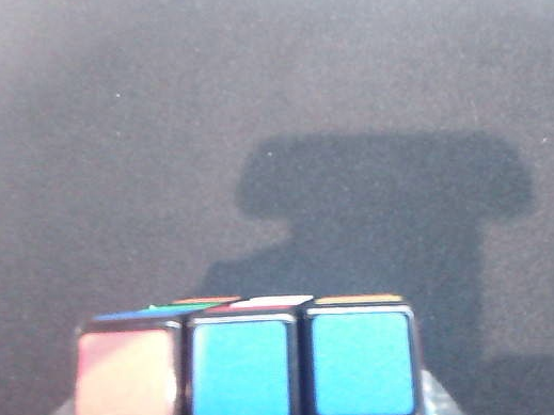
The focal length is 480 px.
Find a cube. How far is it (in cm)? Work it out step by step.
Position in the image: (362, 355)
Edge pixels: (306, 364), (418, 359)
Apparent size = sqrt((418 - 306)^2 + (364 - 359)^2) = 112 px
Physical size ≈ 1.9 cm
Distance = focal length * physical size / apparent size = 480 * 1.9 / 112 = 8.1 cm
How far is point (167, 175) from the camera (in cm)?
15.8
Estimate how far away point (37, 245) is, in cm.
16.1
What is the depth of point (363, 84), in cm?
15.3
